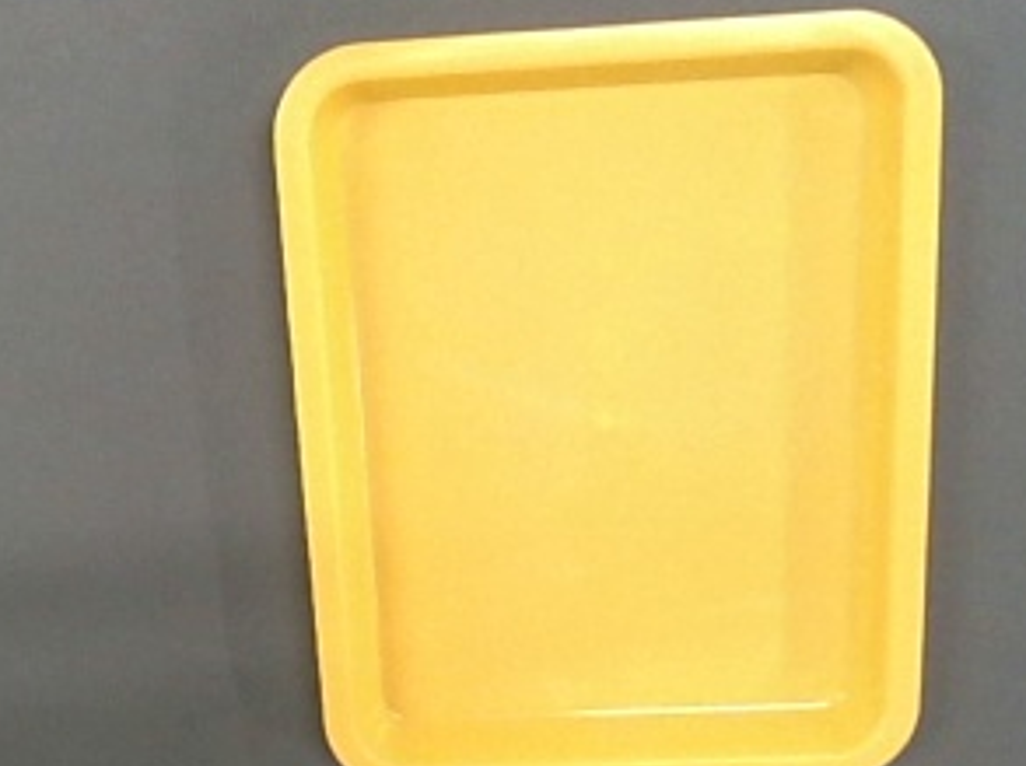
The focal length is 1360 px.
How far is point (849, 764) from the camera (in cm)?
61.3
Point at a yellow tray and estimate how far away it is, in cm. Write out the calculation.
Location: (611, 267)
Edges: (300, 427), (929, 390)
Apparent size = sqrt((929 - 300)^2 + (427 - 390)^2) = 630 px
Real size ≈ 26.5 cm
Distance from the camera = focal length * real size / apparent size = 1360 * 26.5 / 630 = 57.2 cm
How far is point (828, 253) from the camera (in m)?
0.574
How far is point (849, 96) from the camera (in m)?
0.556
